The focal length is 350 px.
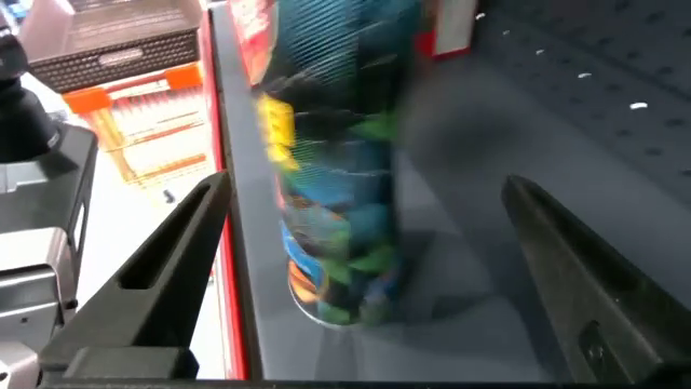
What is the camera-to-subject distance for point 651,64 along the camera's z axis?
0.738ft

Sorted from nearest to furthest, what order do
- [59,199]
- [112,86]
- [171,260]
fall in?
[171,260], [59,199], [112,86]

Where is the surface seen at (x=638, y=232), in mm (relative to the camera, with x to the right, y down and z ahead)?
(197, 26, 234)

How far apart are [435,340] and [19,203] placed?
1.566ft

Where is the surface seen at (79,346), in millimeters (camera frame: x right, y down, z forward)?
(-48, 28, 64)

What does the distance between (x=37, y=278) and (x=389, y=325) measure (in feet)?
1.17

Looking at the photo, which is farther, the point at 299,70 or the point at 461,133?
the point at 461,133

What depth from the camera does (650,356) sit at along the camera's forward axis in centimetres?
6.4

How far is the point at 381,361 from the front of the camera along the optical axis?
0.19m

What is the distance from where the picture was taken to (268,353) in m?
0.19

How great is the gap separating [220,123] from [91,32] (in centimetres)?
80.9

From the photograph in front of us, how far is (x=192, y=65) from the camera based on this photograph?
28.21 inches

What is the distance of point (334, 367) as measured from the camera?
18.7 cm

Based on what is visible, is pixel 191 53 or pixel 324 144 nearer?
pixel 324 144

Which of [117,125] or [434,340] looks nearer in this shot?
[434,340]

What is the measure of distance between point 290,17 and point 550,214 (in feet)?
0.31

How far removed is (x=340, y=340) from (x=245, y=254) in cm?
8.9

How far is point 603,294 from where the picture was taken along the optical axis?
0.08 meters

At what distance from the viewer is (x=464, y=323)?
0.20 metres

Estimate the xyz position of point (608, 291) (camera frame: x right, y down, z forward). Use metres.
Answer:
(0.058, 0.021, 0.076)

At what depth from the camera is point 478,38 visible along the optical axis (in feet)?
1.22

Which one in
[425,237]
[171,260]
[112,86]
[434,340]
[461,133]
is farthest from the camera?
[112,86]

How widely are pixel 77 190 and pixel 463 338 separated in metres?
0.47
